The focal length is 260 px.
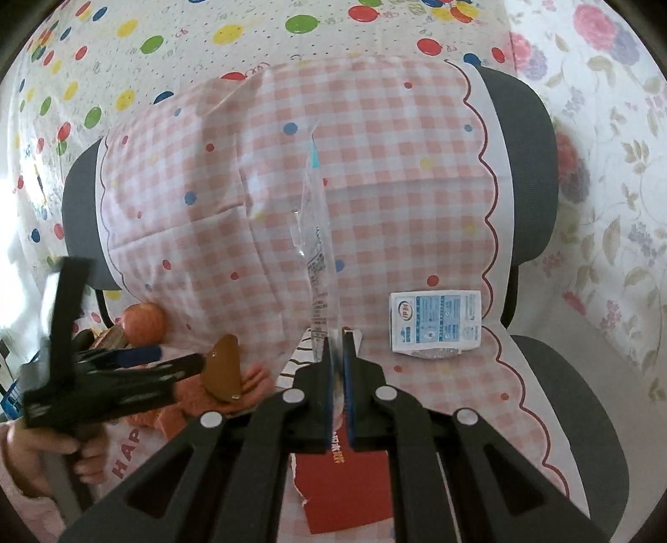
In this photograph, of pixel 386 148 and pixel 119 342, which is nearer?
pixel 386 148

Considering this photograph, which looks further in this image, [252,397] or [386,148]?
[386,148]

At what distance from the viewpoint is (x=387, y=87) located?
234 mm

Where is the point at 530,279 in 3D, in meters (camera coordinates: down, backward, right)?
(0.013, -0.490, 0.470)

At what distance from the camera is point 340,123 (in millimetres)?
244

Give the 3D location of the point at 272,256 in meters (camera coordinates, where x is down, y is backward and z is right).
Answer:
(-0.017, -0.294, -0.070)

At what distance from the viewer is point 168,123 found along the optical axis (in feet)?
0.79

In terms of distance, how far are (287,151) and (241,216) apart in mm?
87

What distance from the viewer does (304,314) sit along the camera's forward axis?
33.2 cm

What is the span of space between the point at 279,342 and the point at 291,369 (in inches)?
3.57

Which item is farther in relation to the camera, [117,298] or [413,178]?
[117,298]

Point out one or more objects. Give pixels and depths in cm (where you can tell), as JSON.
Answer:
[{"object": "pink checked cloth", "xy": [377, 165], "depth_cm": 25.2}, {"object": "red paper", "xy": [347, 487], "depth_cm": 15.0}, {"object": "grey office chair", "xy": [529, 165], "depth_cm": 22.6}, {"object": "white-blue carton", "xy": [435, 322], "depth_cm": 26.8}, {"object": "clear plastic wrapper", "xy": [316, 233]}]

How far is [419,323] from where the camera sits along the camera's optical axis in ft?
0.89

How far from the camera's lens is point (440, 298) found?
26.9 centimetres

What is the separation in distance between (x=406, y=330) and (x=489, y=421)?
0.14 m

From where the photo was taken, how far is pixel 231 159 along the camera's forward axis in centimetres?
25.4

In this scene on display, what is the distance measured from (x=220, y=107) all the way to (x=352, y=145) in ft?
0.52

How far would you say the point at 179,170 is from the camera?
246mm
